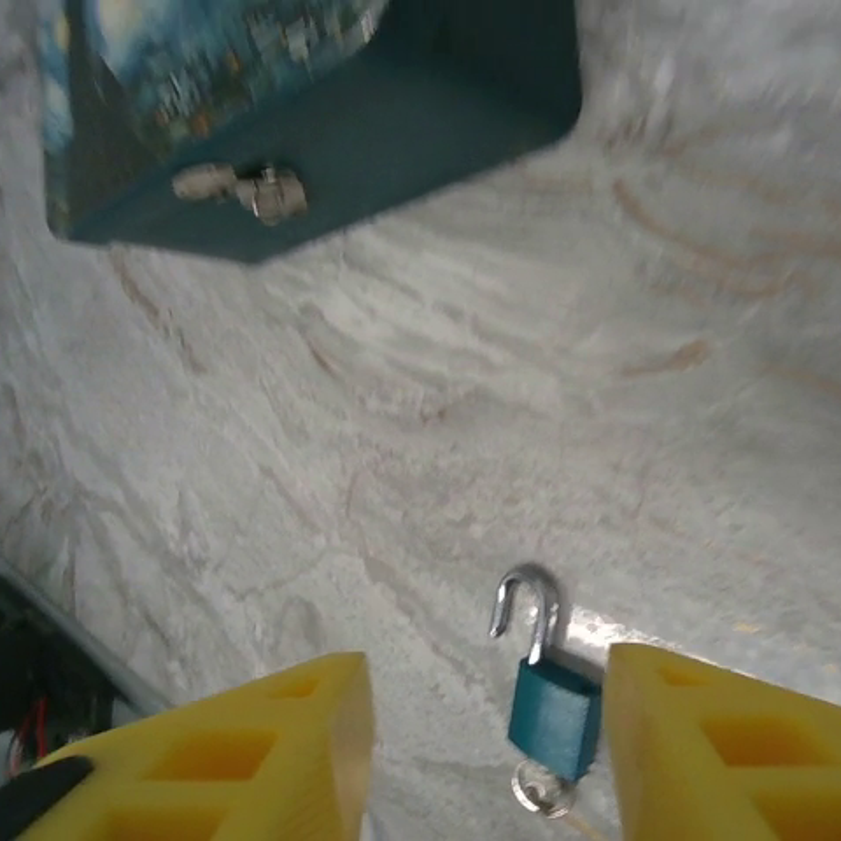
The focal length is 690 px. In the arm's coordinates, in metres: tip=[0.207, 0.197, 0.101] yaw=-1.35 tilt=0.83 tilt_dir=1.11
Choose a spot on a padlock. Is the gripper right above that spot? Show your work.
Padlock: at (552, 706)
Where the gripper would land: (730, 579)
Offset right in the picture ≈ -0.045 m
Offset up in the picture ≈ -0.037 m
Picture right, in the arm's axes = (cos(yaw), sin(yaw)) = (cos(-1.35), sin(-1.35)) = (0.219, -0.976)
Picture up, in the arm's axes = (-sin(yaw), cos(yaw)) = (0.976, 0.219)
Move = offset right × picture right + offset up × picture up = -0.045 × (0.219, -0.976) + (-0.037) × (0.976, 0.219) = (-0.046, 0.036) m
Target = tip + move = (0.207, 0.197) + (-0.046, 0.036) = (0.161, 0.233) m
Length of the move = √((-0.046)² + 0.036²) = 0.058 m
Lined up (within 0.02 m)? 0.058 ≥ 0.02, so no
